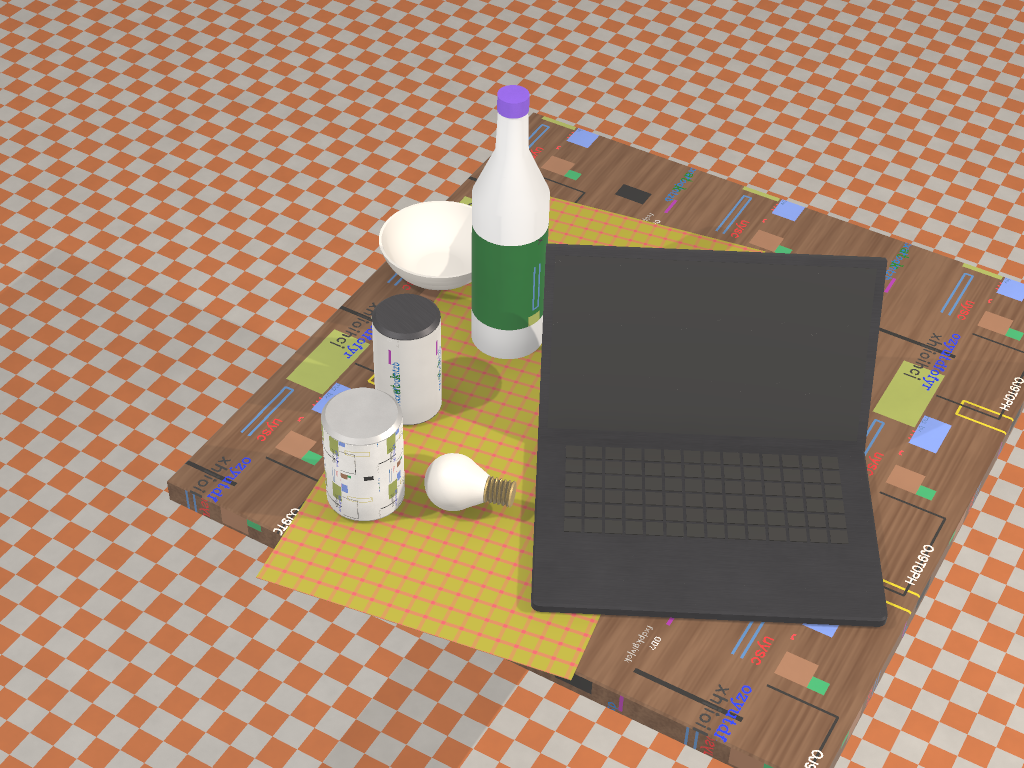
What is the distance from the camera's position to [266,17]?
343.2 cm

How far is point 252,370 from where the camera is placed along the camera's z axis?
2.72m

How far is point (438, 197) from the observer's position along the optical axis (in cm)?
303.6

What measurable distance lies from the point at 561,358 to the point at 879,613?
381 mm

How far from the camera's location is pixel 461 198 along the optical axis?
203.0 cm

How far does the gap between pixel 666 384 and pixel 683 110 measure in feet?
5.28

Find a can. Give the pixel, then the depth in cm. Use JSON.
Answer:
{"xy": [363, 453], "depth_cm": 160.3}

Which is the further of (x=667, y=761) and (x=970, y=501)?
(x=667, y=761)

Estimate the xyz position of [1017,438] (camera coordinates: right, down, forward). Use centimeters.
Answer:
(75.0, 8.1, 264.5)

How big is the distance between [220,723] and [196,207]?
3.477ft

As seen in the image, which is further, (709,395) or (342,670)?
(342,670)

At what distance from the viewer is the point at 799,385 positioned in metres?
1.71

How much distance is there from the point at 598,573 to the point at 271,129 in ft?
5.74

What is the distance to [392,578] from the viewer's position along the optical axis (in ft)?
5.32

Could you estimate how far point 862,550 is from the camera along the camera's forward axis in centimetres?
164.2

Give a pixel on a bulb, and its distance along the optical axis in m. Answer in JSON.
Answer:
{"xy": [464, 484], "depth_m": 1.648}

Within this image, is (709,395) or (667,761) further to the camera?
(667,761)

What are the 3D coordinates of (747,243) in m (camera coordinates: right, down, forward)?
(0.262, -0.156, 1.982)

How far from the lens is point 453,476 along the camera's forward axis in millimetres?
1646
